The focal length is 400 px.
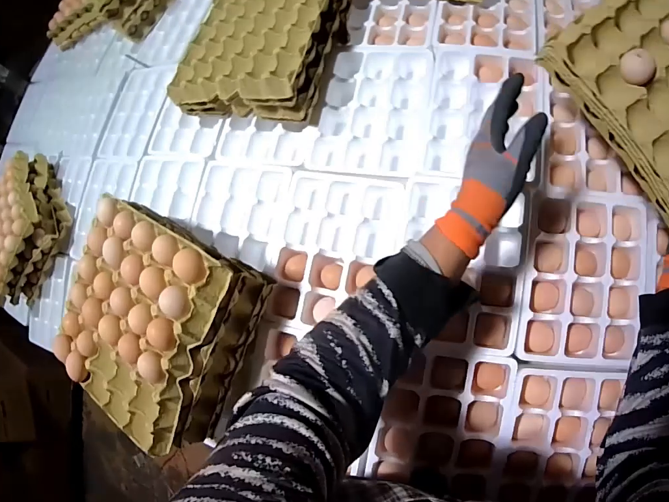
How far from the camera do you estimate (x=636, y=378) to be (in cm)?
33.7

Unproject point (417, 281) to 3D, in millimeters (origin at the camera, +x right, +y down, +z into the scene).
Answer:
(74, 27, 350)

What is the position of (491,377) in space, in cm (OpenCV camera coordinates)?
(21.9, 18.7, 52.5)

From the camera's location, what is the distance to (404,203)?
628mm

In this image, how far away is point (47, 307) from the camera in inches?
31.91

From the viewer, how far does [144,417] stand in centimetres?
47.2

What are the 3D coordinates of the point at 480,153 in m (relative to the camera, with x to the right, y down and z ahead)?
(0.139, -0.093, 0.358)

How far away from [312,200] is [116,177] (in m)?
0.48

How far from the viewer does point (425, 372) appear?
52.2 cm

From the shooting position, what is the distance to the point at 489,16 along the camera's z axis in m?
0.60

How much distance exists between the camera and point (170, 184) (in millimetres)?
727

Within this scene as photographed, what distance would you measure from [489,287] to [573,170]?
0.22 metres

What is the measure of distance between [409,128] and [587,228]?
34.0 cm

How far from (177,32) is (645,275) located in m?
1.10

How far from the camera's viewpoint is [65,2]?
93.3 centimetres

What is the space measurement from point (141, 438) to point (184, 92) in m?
0.56

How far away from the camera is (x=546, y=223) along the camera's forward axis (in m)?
0.52

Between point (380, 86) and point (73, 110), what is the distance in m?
0.88
